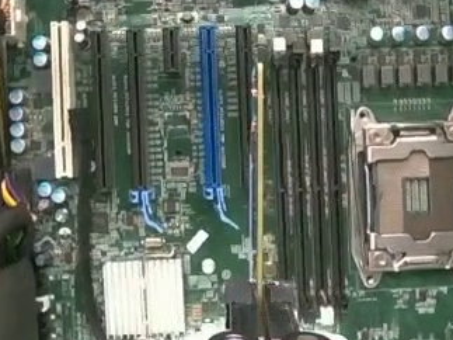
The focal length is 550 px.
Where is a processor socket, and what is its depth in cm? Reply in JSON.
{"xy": [415, 201], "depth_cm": 31.7}
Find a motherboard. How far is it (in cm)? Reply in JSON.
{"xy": [288, 134], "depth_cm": 31.7}
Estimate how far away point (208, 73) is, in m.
0.31
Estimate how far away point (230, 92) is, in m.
0.32
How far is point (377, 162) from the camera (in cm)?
31.6
